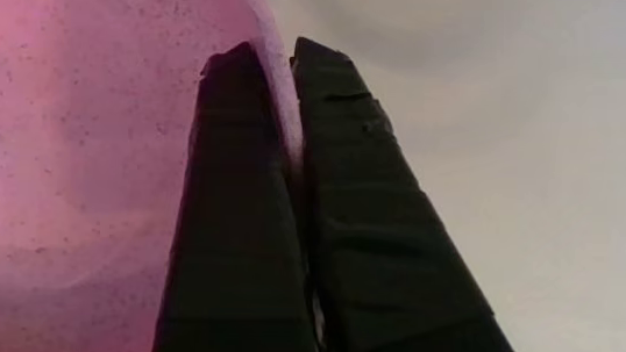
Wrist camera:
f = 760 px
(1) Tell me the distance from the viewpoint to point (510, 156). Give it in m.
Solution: 0.226 m
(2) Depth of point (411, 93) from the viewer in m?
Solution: 0.229 m
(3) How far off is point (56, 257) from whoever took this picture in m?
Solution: 0.174 m
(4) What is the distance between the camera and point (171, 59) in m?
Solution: 0.159 m
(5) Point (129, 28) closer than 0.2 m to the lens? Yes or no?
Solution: yes
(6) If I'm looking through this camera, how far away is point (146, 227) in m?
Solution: 0.171 m
